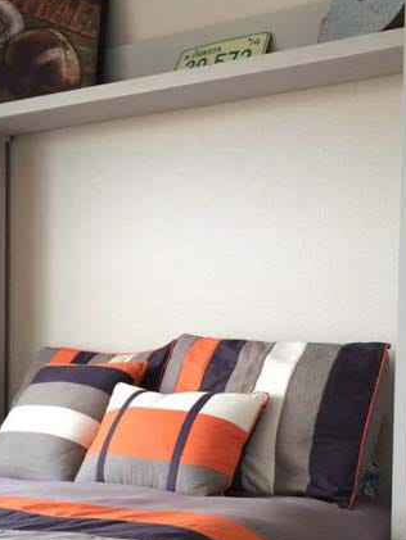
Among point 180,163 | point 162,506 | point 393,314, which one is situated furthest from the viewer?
point 180,163

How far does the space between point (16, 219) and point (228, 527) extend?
192 centimetres

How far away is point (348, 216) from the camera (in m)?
2.73

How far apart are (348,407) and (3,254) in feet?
5.29

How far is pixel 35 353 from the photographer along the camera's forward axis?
3491mm

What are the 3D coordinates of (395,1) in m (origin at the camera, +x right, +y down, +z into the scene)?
(0.46, -0.63, 2.51)

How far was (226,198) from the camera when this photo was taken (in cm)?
300

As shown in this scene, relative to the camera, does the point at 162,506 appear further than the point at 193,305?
No

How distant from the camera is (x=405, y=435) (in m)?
2.15

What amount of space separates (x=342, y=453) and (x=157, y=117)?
4.29 ft

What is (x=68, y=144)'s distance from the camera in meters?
3.43

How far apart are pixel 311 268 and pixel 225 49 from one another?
67cm

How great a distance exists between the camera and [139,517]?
198 centimetres

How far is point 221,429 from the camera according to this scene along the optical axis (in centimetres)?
236

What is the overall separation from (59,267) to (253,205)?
0.81 meters

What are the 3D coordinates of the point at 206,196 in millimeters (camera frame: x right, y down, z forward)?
(11, -211, 3048)

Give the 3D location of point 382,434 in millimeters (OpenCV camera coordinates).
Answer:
(456, 417, 2573)

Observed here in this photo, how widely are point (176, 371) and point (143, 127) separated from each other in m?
0.86

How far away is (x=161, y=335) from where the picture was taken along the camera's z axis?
10.2 ft

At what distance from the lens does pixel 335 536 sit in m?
2.09

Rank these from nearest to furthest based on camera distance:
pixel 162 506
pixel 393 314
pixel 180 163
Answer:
pixel 162 506
pixel 393 314
pixel 180 163

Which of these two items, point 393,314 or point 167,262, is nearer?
point 393,314

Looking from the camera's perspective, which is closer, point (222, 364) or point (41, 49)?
point (222, 364)
